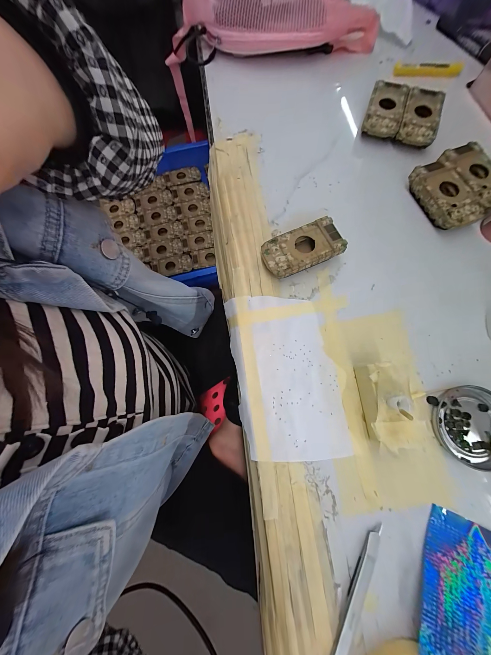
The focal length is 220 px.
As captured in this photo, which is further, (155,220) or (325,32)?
(155,220)

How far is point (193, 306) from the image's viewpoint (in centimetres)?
32.5

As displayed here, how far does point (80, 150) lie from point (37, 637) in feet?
0.91

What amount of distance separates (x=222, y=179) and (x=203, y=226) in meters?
0.26

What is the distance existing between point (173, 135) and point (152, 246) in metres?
0.47

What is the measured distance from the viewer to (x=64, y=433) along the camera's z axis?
14.5cm

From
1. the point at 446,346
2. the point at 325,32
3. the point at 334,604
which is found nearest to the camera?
the point at 334,604

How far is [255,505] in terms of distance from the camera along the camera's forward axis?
0.22 metres

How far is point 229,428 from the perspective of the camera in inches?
18.58

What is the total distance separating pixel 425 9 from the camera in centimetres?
40.4

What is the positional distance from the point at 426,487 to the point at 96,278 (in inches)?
14.65

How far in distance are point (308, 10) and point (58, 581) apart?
736 mm

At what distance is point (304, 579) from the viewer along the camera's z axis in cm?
20.0

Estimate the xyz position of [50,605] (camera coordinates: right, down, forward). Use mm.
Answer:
(-111, 158, 124)

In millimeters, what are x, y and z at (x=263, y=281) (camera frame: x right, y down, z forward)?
(23, -59, 277)

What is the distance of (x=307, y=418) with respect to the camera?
0.24 m

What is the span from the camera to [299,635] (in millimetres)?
188

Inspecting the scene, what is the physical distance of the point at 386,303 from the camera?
271mm

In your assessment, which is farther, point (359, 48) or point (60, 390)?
point (359, 48)

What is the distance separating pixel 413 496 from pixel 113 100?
0.39m

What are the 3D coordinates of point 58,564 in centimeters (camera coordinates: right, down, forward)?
(-11.1, 14.1, 13.0)

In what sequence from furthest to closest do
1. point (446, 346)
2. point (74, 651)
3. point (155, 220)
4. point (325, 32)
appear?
1. point (155, 220)
2. point (325, 32)
3. point (446, 346)
4. point (74, 651)
